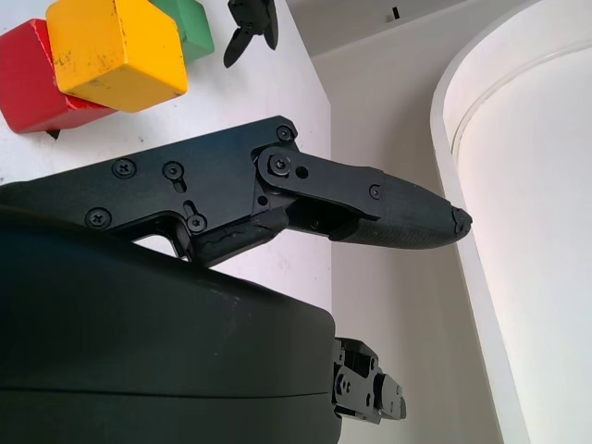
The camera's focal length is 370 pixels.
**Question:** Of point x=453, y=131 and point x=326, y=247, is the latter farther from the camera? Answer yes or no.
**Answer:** no

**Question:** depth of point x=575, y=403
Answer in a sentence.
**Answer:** Point x=575, y=403 appears at a camera distance of 0.652 m.

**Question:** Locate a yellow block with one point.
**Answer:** x=116, y=52

